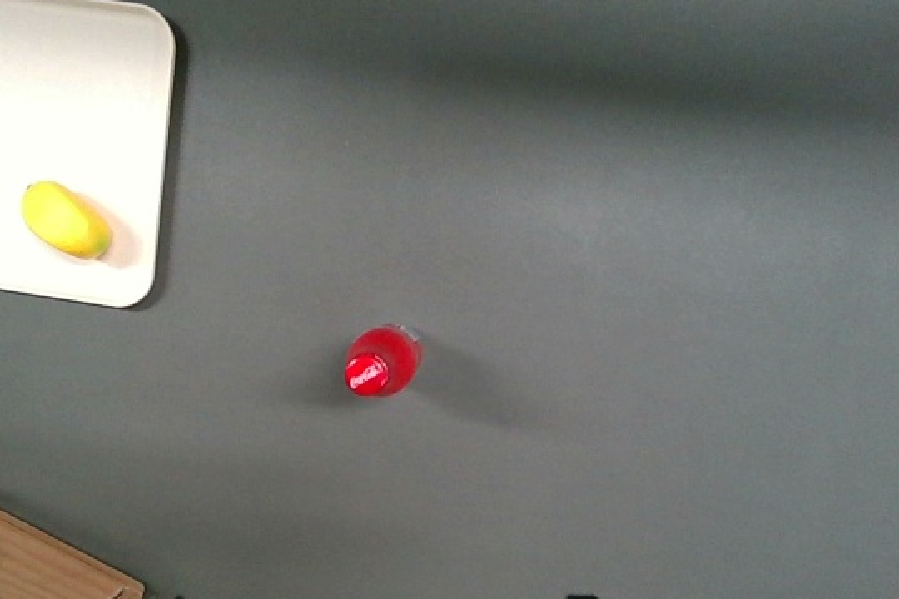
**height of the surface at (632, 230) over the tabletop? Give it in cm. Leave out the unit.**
0.0

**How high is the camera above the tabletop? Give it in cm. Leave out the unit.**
58.6

